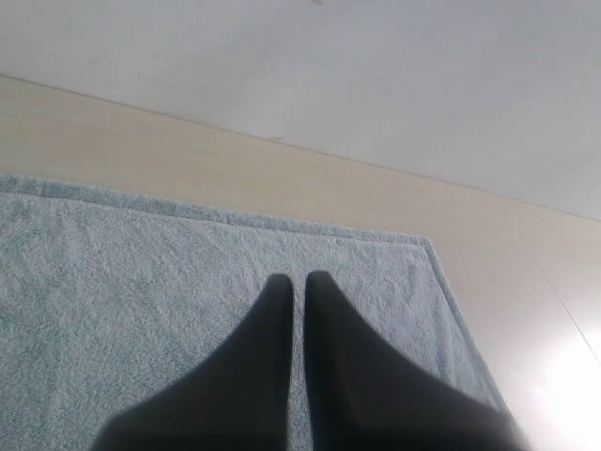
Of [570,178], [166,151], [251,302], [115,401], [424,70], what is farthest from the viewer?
[570,178]

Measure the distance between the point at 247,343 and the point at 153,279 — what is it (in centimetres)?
40.4

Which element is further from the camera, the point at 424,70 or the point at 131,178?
the point at 424,70

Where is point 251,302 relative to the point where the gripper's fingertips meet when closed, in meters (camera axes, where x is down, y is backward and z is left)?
(0.074, -0.383, 0.054)

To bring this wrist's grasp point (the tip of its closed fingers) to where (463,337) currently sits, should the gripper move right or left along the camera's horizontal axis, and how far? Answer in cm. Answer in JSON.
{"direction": "right", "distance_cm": 23.2}

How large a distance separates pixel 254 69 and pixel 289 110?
94mm

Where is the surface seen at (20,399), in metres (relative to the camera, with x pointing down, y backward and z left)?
(0.142, -0.339, 0.203)

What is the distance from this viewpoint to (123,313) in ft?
1.380

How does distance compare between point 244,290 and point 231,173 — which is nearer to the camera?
point 244,290

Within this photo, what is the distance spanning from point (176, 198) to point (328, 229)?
0.219 metres

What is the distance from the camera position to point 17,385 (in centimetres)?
34.4

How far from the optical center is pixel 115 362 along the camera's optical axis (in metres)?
0.391

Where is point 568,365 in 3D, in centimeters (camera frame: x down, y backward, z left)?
(26.7, -77.2, -44.6)

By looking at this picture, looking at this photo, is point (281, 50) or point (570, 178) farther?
point (570, 178)

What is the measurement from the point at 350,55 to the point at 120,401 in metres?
0.487

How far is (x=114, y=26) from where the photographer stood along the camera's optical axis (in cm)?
51.0

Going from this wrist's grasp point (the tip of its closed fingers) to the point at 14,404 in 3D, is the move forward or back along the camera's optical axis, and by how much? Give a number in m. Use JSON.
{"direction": "forward", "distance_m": 0.216}

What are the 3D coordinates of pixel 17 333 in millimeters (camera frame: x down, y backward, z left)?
(101, -366, 220)

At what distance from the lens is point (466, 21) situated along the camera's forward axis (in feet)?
2.048

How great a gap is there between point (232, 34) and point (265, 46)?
4.6cm

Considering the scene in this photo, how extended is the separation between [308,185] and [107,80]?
0.304 meters

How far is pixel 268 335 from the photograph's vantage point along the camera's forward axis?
82 mm

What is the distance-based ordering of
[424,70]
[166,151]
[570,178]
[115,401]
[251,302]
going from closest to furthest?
[115,401] → [251,302] → [166,151] → [424,70] → [570,178]

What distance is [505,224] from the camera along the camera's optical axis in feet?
3.232

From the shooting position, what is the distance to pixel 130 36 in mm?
523

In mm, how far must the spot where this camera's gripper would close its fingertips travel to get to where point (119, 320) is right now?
344

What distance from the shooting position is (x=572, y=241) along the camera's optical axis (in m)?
1.130
